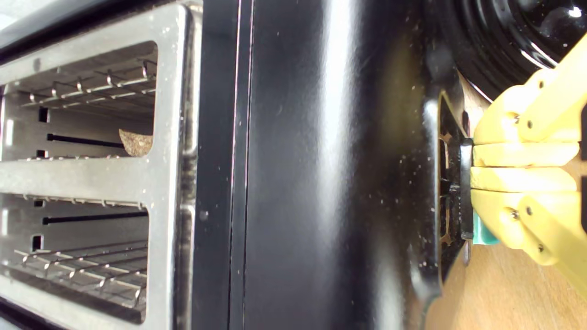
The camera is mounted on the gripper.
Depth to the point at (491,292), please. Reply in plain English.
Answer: The point at (491,292) lies at roughly 335 millimeters from the camera.
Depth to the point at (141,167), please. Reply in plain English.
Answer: The point at (141,167) lies at roughly 169 millimeters from the camera.
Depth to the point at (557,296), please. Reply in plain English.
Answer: The point at (557,296) lies at roughly 305 millimeters from the camera.
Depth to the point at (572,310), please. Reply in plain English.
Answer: The point at (572,310) lies at roughly 297 millimeters from the camera.
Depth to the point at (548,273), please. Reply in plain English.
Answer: The point at (548,273) lies at roughly 311 millimeters from the camera.
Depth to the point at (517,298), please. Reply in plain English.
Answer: The point at (517,298) lies at roughly 323 millimeters from the camera.
